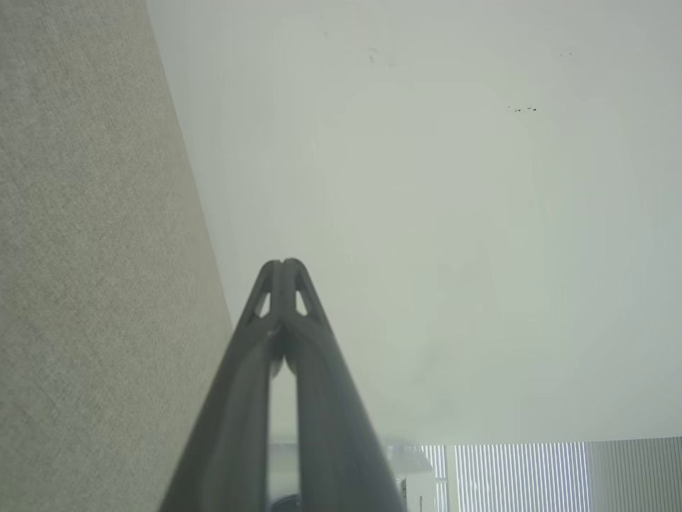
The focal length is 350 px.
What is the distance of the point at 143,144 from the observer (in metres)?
0.230

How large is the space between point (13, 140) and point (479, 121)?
58.0 cm

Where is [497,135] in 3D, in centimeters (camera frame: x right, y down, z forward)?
(24.5, -19.0, 56.8)

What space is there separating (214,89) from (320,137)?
0.621 ft

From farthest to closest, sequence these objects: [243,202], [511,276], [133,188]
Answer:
[511,276] → [243,202] → [133,188]

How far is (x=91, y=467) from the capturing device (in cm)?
17.8

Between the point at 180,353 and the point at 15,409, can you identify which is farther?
the point at 180,353

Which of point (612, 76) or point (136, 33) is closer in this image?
point (136, 33)

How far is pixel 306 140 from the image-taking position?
1.845 ft

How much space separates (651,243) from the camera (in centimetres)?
65.8

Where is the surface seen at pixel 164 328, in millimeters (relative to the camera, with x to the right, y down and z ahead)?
(-135, 56, 254)

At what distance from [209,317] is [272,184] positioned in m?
0.310

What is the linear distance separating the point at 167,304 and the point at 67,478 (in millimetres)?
125

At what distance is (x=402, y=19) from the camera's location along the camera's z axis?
1.608ft

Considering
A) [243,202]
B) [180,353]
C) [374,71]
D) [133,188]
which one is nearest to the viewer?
[133,188]

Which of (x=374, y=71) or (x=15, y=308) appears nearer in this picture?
(x=15, y=308)

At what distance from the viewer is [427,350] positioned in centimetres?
76.9

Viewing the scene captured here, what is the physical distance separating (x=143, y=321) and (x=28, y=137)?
0.134m

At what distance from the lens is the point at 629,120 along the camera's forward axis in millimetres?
558

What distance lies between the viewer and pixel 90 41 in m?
0.177

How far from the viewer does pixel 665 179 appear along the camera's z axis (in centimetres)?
60.0

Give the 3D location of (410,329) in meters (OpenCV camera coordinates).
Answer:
(0.141, 0.151, 0.743)

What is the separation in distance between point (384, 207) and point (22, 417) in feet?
1.804
